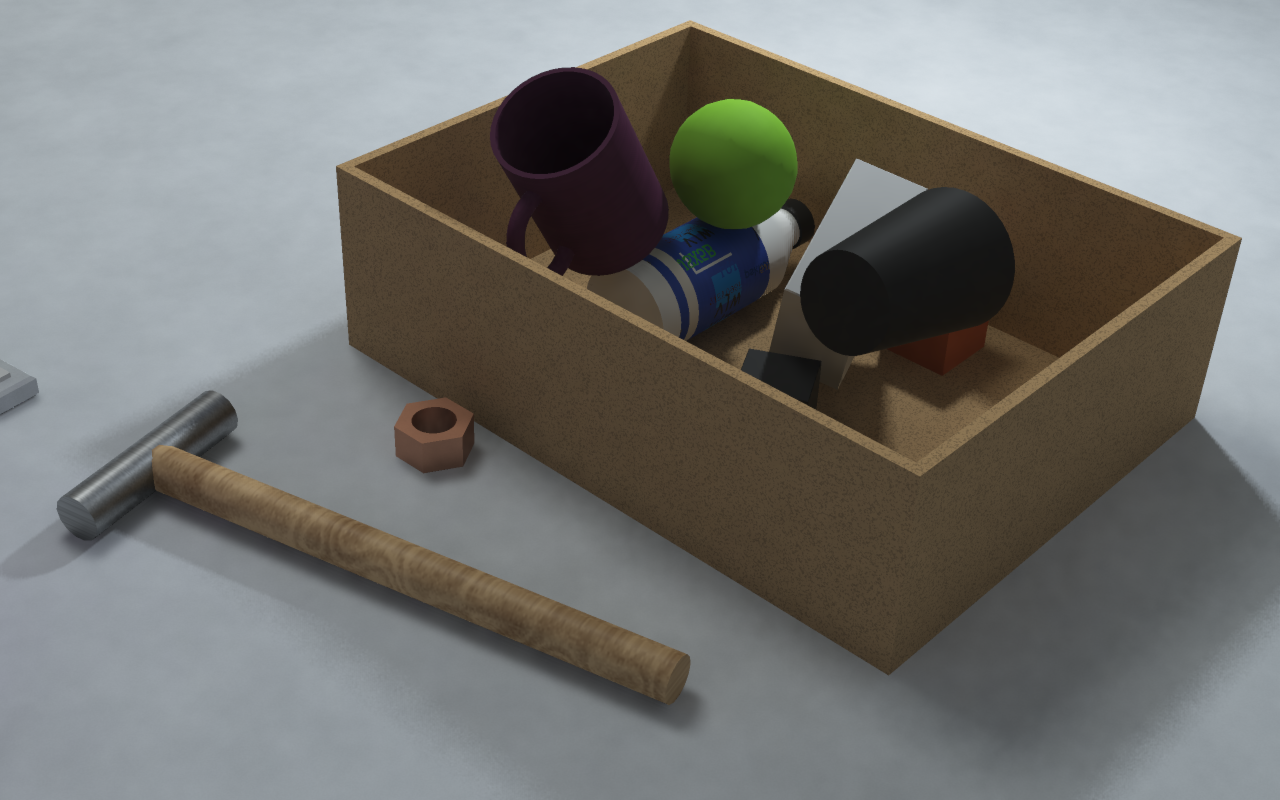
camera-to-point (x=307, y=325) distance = 107.4 centimetres
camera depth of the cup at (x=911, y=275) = 86.3 centimetres
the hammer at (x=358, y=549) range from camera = 87.1 centimetres
